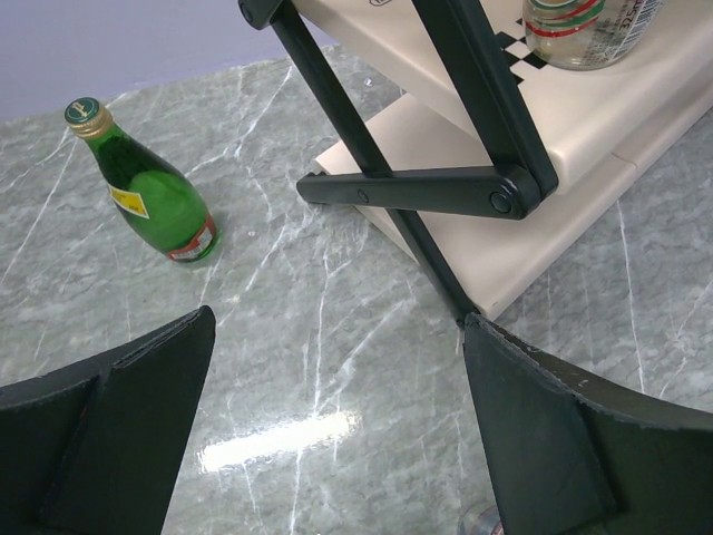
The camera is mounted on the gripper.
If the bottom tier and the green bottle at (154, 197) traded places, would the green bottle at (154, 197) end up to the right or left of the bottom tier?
right

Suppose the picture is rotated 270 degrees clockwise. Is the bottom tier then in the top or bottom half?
top

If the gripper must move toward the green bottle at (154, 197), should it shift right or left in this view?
left

